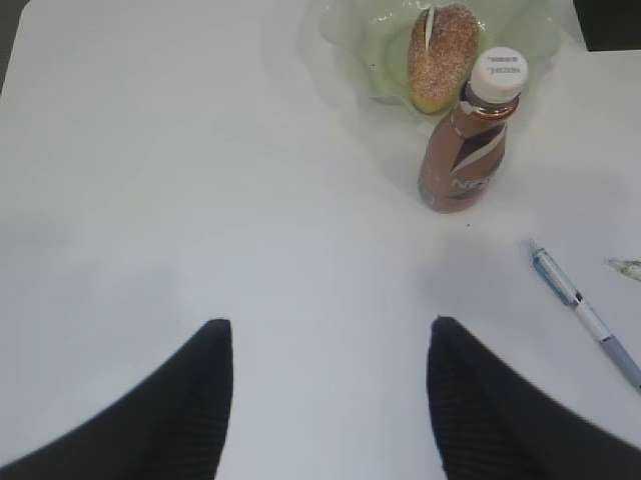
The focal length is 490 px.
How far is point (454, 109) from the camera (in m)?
0.344
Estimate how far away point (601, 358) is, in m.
0.386
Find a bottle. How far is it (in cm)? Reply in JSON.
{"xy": [466, 147], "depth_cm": 34.8}
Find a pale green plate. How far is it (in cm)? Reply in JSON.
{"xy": [371, 29], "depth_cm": 51.3}
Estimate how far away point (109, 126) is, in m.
0.488
